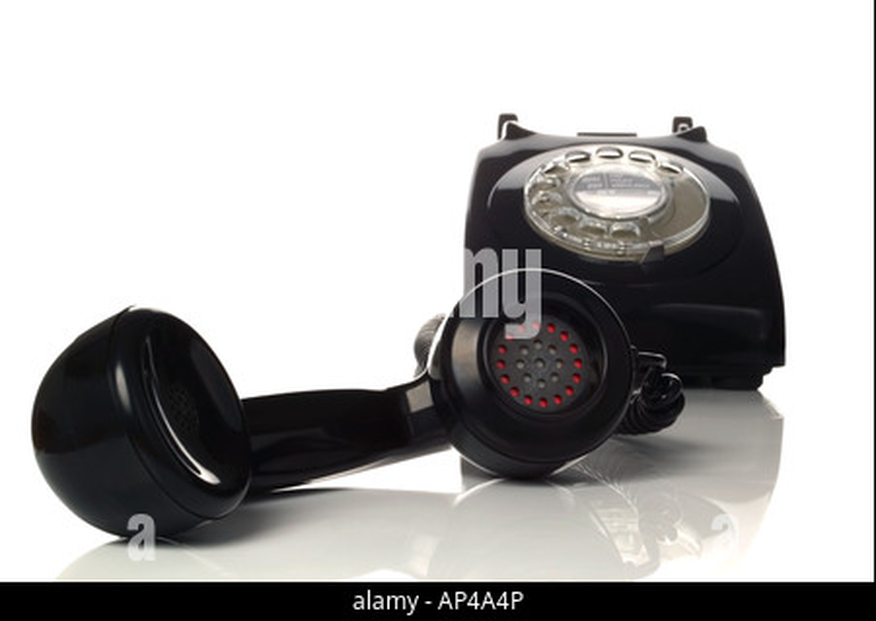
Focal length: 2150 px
the depth at the black plastic casing near column 672, row 289? In metres, please. Roughly is fine. -> 1.23 metres.
What's the length of the vector from the spot at column 621, row 530 to the black plastic casing near column 672, row 289? In metres, please. Roughly is fine. -> 0.29 metres.
Distance of the spot at column 306, row 511 from the lens? In metres, please. Roughly is fine. -> 0.99 metres.
Is the distance from the camera to the spot at column 621, row 530 smaller than the distance from the camera to the spot at column 612, row 189? Reply YES or NO. -> YES.
what is distance of the spot at column 452, row 499 to the camera
In metres, please. Roughly is fine. -> 1.01 metres.
